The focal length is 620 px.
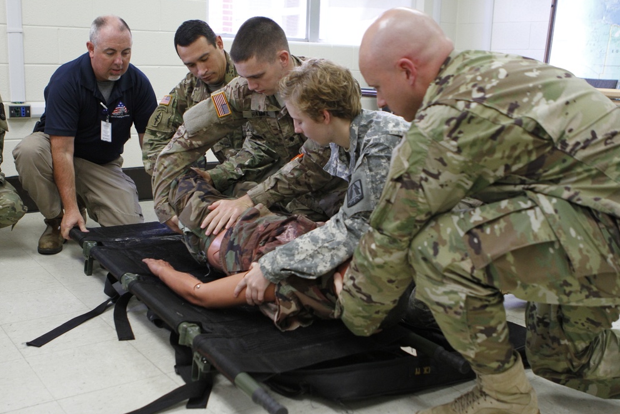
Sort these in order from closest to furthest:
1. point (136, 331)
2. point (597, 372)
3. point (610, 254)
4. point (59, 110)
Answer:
point (610, 254), point (597, 372), point (136, 331), point (59, 110)

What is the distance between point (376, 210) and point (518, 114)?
402 millimetres

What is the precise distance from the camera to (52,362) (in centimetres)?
198

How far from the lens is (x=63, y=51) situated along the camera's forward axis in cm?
404

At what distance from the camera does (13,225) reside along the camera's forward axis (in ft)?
11.0

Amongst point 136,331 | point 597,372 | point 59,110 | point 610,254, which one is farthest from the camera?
point 59,110

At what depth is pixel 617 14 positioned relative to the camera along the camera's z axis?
506cm

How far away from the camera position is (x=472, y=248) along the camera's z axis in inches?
57.0

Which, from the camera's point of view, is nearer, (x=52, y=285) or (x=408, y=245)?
(x=408, y=245)

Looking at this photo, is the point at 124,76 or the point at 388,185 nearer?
the point at 388,185

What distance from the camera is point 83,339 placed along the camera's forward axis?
84.9 inches

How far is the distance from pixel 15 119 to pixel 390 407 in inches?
129

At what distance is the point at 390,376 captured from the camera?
5.70 feet

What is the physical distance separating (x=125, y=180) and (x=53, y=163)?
0.48 meters

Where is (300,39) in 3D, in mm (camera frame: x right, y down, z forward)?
(-83, -1477, 5455)

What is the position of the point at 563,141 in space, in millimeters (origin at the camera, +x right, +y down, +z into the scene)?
(581, -149, 1421)

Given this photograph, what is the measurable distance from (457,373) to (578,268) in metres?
0.61

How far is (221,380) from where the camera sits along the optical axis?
1.86m

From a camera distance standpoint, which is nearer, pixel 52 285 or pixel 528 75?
pixel 528 75

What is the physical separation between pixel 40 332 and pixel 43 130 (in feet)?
5.48

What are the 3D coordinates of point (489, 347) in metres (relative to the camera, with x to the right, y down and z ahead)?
(0.43, 0.34, 1.49)

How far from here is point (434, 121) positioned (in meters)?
1.45

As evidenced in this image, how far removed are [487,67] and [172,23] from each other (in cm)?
339
